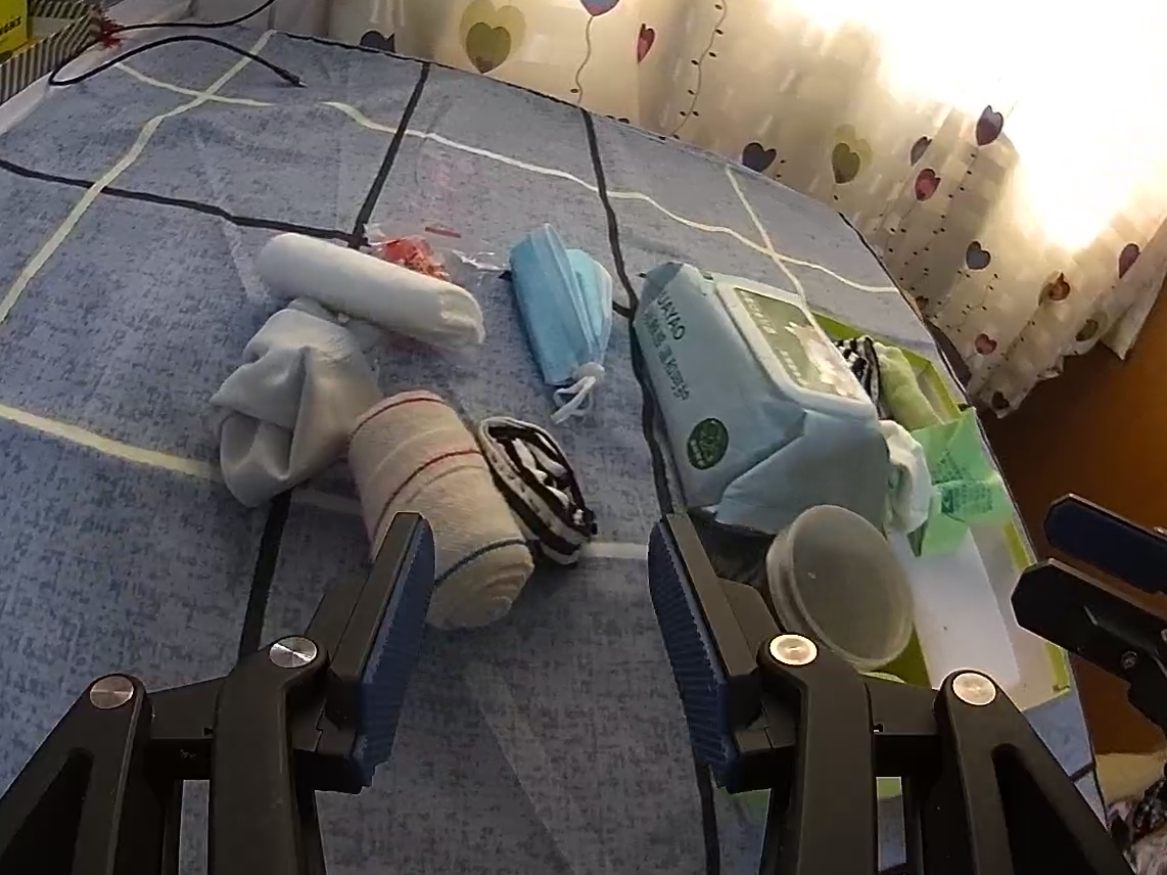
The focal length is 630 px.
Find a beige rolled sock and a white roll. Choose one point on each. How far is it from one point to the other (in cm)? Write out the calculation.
Beige rolled sock: pixel (442, 503), depth ≈ 18.9 cm
White roll: pixel (370, 289), depth ≈ 23.9 cm
Gap across the image ≈ 8.1 cm
Depth gap = 23.9 - 18.9 = 5.0 cm
Distance = sqrt(gap across the image^2 + depth gap^2) = sqrt(8.1^2 + 5.0^2) = 9.5 cm
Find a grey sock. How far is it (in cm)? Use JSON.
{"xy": [290, 406], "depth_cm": 20.3}
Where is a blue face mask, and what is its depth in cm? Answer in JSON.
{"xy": [561, 309], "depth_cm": 30.7}
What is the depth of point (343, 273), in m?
0.244
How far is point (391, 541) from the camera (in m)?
0.108
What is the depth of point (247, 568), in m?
0.193
